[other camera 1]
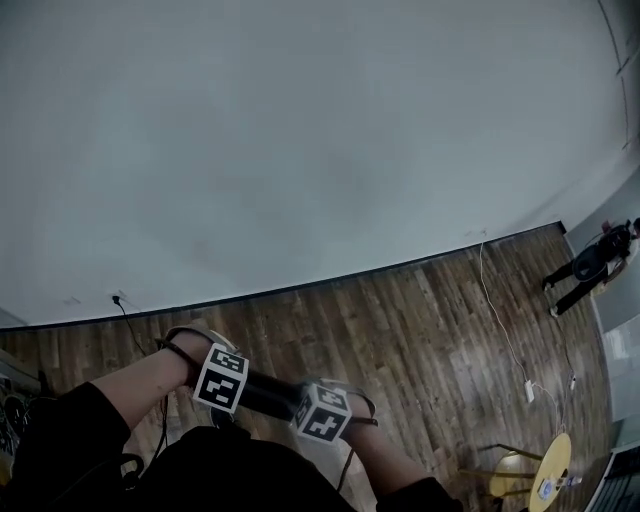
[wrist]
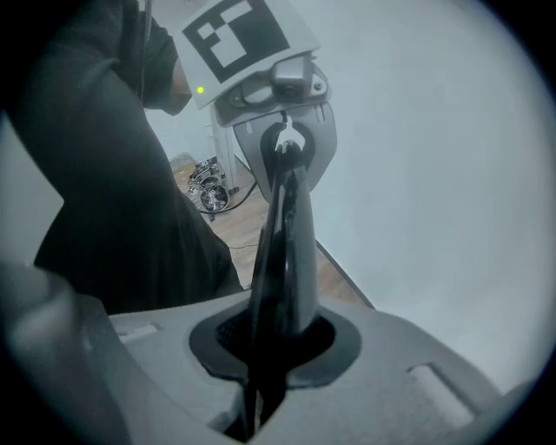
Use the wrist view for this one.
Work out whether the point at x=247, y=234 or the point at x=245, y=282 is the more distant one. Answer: the point at x=247, y=234
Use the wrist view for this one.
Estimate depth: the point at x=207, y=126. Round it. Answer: 1.8m
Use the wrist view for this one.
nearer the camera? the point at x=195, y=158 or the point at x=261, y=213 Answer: the point at x=261, y=213
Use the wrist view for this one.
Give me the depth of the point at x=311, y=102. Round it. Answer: 0.1m
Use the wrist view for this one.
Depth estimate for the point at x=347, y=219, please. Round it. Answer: 0.7m
